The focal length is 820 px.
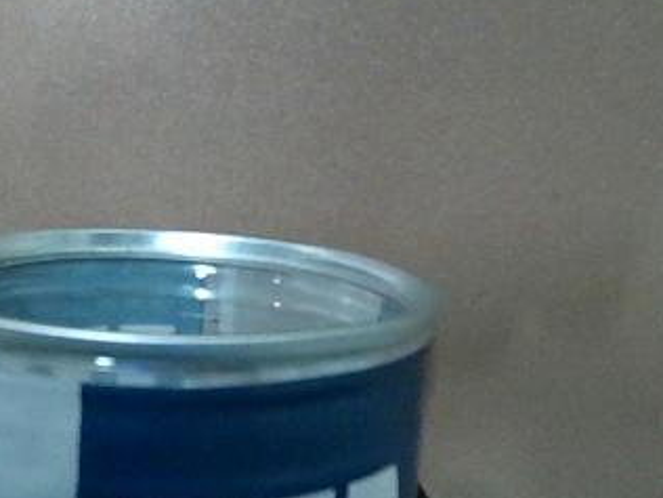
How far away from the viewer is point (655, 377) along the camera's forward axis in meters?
0.16

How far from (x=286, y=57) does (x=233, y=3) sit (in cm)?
1.4

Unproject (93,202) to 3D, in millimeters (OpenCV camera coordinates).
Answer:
(-45, -9, 150)

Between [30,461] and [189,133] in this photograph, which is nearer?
[30,461]

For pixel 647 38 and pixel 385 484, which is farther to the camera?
pixel 647 38

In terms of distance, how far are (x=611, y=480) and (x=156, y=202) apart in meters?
0.10

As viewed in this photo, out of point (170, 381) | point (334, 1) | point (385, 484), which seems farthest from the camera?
point (334, 1)

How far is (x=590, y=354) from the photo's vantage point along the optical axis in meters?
0.16

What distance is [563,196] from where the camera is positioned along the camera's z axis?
15.5 cm

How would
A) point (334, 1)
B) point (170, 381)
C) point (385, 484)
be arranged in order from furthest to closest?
1. point (334, 1)
2. point (385, 484)
3. point (170, 381)

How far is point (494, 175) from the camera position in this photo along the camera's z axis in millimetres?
154

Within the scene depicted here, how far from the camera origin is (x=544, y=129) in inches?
6.03

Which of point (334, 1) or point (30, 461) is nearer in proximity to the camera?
point (30, 461)

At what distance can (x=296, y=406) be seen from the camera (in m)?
0.10

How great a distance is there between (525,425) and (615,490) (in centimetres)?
2.1

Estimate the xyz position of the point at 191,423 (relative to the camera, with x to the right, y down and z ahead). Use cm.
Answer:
(-1.6, 2.0, 9.3)

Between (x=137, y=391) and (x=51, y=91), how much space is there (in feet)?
0.26

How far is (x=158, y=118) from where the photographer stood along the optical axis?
0.488ft

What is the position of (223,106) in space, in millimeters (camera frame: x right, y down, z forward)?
(-20, -27, 149)

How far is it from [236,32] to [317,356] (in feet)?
0.23

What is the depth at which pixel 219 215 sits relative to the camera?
0.499 feet

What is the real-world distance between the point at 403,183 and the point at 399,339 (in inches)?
1.54

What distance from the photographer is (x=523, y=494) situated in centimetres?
16.4
